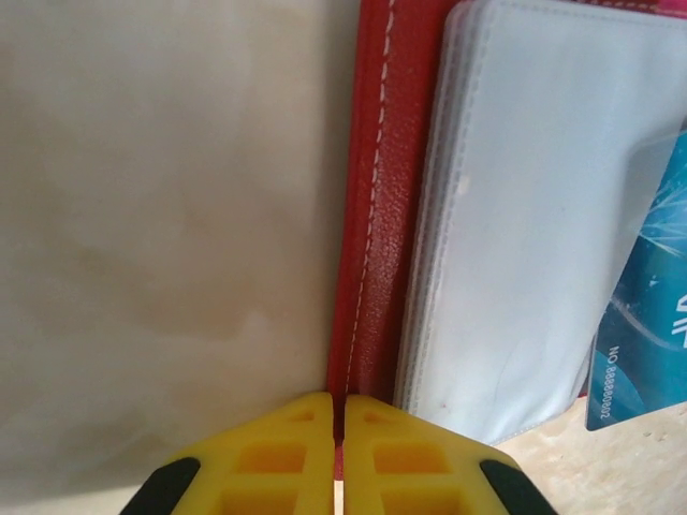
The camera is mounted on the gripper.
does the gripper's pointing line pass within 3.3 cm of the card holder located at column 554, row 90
No
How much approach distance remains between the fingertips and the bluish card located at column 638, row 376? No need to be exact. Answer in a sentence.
The along-axis distance from the fingertips to the bluish card located at column 638, row 376 works out to 2 cm.
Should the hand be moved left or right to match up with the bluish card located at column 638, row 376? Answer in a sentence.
To grasp the bluish card located at column 638, row 376, the jaws have to slide right.
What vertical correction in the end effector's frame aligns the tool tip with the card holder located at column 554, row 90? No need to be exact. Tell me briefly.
Shift 7 cm up.
